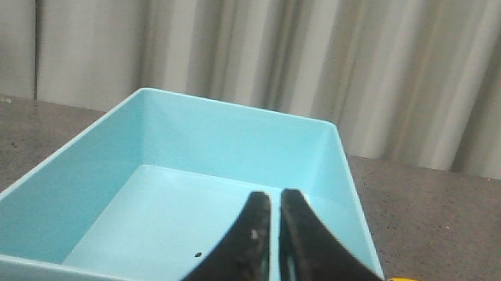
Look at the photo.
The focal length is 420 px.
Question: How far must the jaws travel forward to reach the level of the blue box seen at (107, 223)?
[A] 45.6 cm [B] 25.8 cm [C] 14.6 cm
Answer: [B] 25.8 cm

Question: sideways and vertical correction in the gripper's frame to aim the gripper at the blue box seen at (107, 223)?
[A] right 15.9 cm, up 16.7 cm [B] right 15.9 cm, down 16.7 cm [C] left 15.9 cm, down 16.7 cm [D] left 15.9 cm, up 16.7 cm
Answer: [C] left 15.9 cm, down 16.7 cm

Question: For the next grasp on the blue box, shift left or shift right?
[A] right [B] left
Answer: [B] left

